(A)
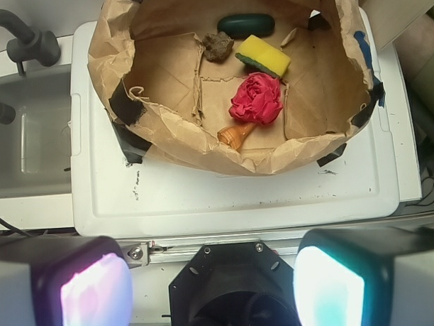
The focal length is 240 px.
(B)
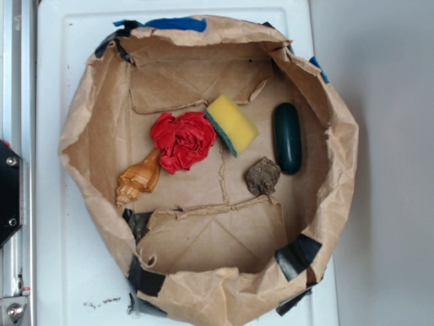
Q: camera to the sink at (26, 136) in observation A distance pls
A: 36.4 cm
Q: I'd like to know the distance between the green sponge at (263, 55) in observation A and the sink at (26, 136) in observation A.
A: 39.6 cm
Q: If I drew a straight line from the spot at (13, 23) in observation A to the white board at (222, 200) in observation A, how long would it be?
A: 33.5 cm
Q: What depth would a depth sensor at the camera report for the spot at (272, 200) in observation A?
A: 28.8 cm
